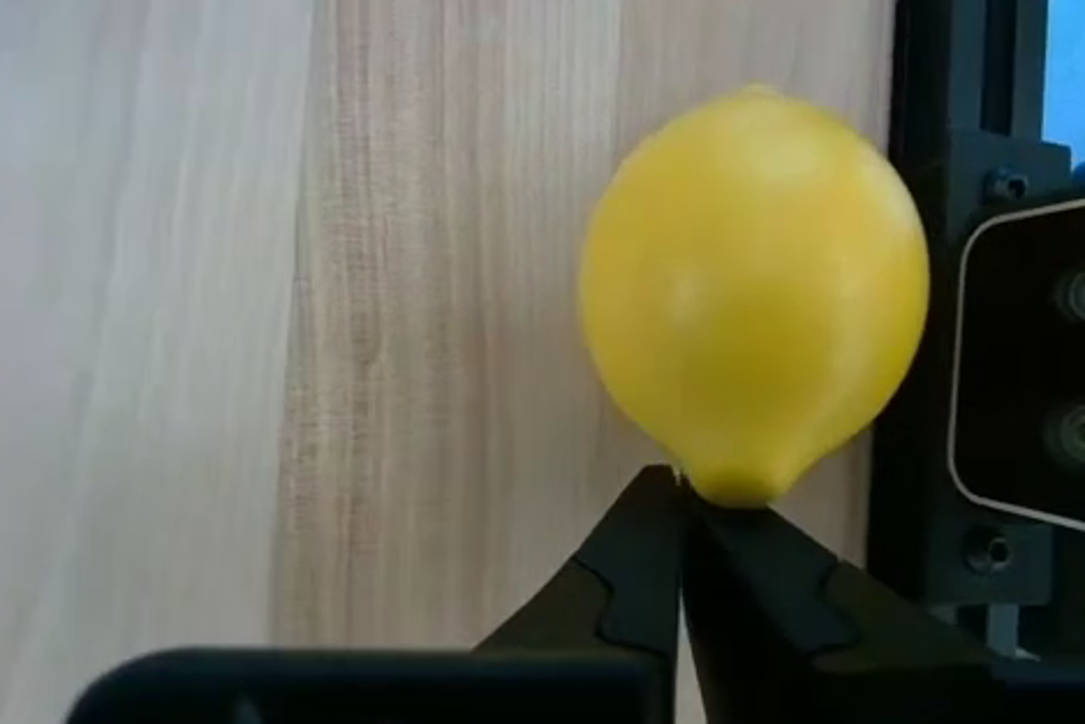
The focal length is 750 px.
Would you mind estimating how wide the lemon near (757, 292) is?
~1.8 inches
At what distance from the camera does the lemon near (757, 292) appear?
~3.4 inches
